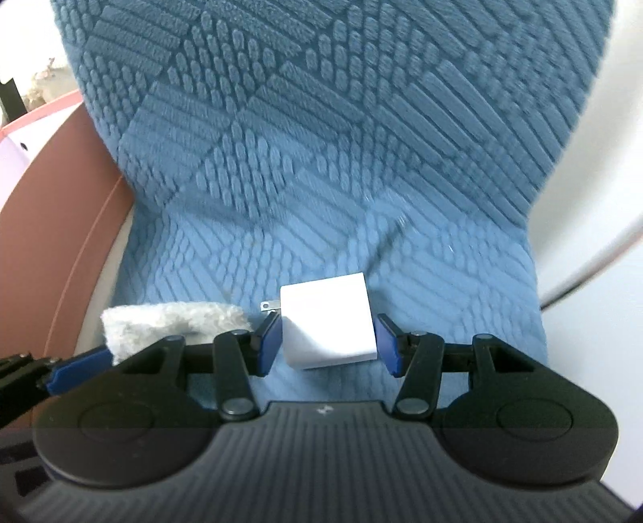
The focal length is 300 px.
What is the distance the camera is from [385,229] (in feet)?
0.74

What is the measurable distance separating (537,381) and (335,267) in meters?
0.16

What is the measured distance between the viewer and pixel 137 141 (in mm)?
196

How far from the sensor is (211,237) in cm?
22.7

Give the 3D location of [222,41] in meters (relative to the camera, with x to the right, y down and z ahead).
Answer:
(-0.068, -0.134, 0.150)

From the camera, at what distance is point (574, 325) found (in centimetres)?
25.6

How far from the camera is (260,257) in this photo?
21.7 centimetres

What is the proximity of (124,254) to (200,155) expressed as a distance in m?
0.11

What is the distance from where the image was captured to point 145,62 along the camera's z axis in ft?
0.50

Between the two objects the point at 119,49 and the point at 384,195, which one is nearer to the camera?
the point at 119,49

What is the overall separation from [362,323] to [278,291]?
8.4 cm

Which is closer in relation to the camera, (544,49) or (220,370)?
(220,370)

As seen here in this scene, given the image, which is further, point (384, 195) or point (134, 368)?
point (384, 195)

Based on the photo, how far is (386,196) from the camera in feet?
0.79

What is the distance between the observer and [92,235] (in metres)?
0.19

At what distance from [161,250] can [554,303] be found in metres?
0.46

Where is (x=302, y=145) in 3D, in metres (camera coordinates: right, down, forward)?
(-0.019, -0.080, 0.224)

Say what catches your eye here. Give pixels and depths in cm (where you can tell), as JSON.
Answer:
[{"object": "white charger cube", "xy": [330, 326], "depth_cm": 13.7}, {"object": "clip", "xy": [275, 305]}]
